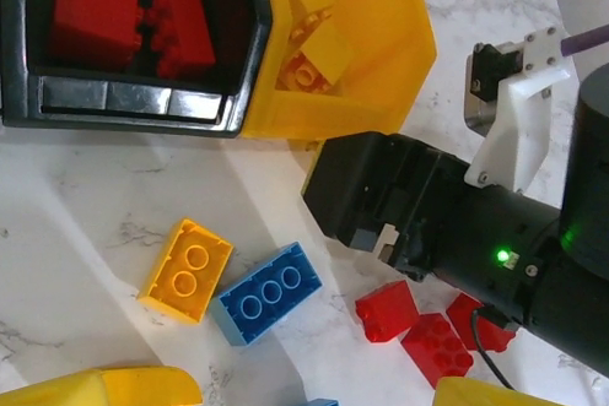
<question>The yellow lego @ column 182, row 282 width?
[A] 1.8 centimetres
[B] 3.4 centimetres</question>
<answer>[B] 3.4 centimetres</answer>
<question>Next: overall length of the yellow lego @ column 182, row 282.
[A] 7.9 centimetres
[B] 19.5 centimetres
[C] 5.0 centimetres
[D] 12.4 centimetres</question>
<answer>[C] 5.0 centimetres</answer>
